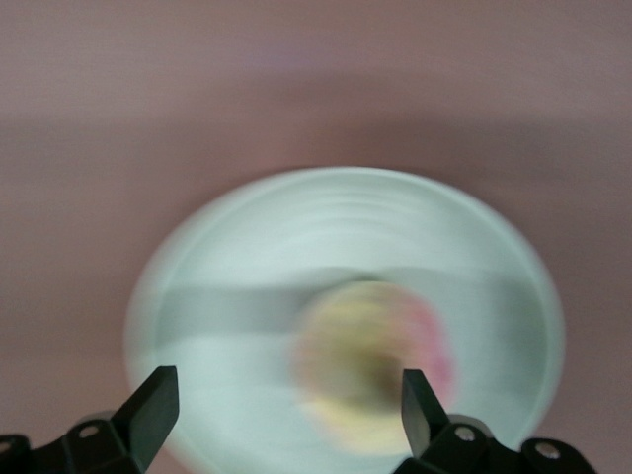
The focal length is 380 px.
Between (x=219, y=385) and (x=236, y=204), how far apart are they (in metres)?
0.117

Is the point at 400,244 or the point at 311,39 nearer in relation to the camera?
the point at 311,39

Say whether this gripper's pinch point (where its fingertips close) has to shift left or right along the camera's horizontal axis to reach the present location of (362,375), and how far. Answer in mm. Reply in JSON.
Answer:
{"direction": "right", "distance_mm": 37}

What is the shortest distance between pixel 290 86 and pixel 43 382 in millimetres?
243

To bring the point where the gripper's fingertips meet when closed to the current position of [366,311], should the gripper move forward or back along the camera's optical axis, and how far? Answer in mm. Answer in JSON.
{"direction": "forward", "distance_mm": 55}

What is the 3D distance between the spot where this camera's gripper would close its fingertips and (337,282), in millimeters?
67

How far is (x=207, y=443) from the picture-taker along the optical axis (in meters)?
0.235

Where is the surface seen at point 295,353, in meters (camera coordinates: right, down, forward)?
(-0.014, 0.069, 0.231)

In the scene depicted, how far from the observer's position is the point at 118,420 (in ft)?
0.373

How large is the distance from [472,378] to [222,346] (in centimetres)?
15.2

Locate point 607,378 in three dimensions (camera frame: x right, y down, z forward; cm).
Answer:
(17.8, 8.6, 23.3)

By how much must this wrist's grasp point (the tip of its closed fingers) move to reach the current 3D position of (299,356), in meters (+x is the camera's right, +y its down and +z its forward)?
(-0.001, 0.012, 0.068)

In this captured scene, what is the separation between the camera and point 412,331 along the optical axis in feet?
0.725

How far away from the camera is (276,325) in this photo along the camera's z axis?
226 millimetres

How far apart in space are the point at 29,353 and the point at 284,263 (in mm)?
176

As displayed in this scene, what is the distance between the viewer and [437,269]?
0.212 metres

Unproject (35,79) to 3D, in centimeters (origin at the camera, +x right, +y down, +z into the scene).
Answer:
(-14.0, -7.9, 18.7)

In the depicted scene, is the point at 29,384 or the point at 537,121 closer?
the point at 537,121

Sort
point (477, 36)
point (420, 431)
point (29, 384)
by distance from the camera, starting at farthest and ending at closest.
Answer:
point (29, 384) → point (477, 36) → point (420, 431)

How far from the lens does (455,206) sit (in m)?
0.190

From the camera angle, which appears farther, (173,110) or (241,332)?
(241,332)

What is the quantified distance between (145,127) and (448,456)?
0.192 metres

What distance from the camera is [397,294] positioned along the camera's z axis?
21.5 cm

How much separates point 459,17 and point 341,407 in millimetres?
222

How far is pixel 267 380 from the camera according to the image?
237 millimetres

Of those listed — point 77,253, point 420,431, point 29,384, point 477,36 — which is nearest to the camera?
point 420,431

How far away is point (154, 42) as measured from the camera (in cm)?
18.2
